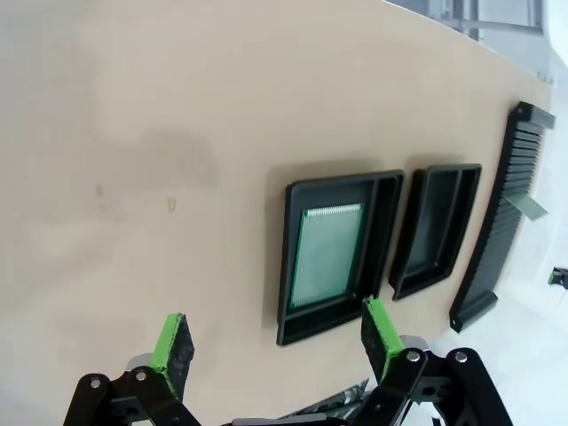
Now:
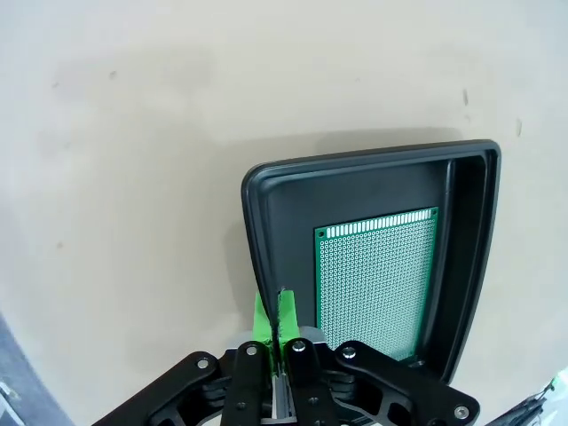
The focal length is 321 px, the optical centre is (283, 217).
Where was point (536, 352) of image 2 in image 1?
[288, 371]
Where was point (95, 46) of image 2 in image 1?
out of view
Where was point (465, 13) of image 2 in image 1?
[97, 120]
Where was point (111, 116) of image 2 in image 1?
out of view
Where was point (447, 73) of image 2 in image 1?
[76, 178]
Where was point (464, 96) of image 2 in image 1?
[95, 193]
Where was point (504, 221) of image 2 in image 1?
[166, 279]
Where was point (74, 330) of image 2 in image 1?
out of view
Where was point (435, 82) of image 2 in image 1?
[65, 188]
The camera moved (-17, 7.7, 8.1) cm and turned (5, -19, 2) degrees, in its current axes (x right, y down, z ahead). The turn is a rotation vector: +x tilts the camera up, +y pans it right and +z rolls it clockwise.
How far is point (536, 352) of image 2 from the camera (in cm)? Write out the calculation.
Same point in image 1: (288, 371)
Lens distortion: too large to triangulate
Depth ≈ 28.3 cm
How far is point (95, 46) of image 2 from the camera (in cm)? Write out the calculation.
Same point in image 1: out of view, so can't triangulate
Depth ≈ 11.8 cm
